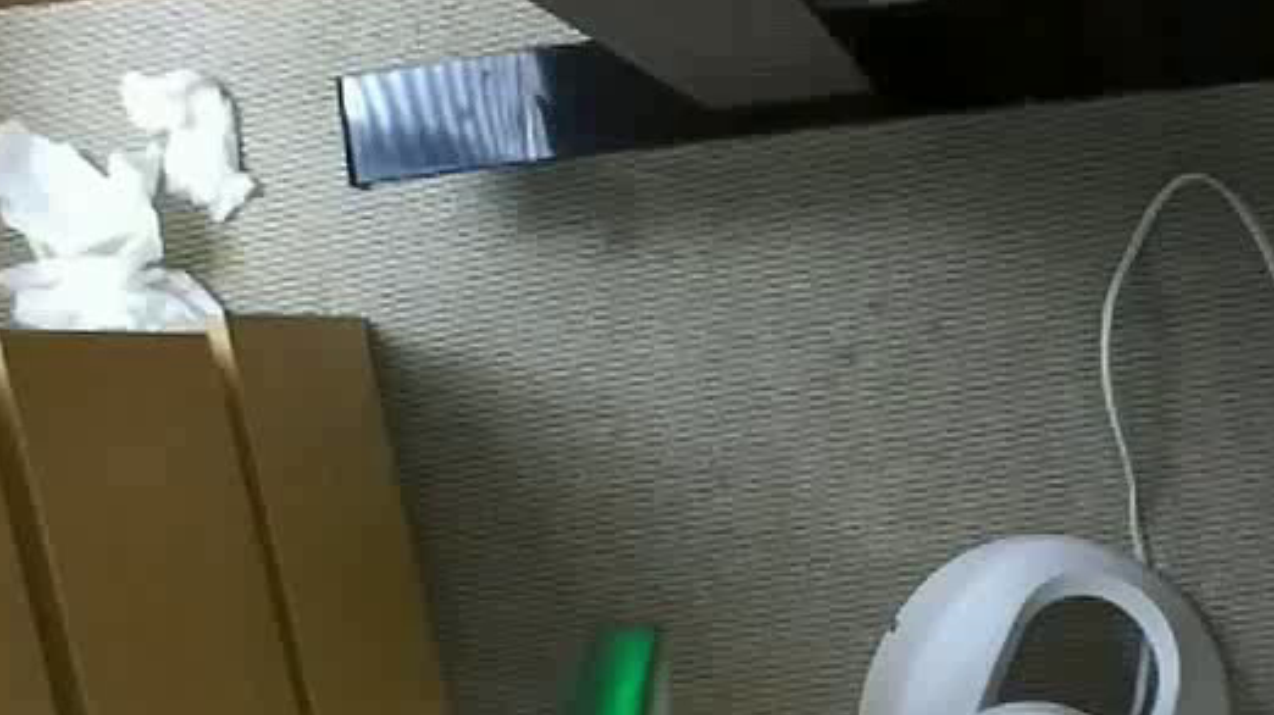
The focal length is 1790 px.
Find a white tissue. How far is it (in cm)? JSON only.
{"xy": [176, 106], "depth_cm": 130.3}
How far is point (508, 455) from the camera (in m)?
1.296
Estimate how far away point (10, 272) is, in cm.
133.4
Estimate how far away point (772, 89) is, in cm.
100.7
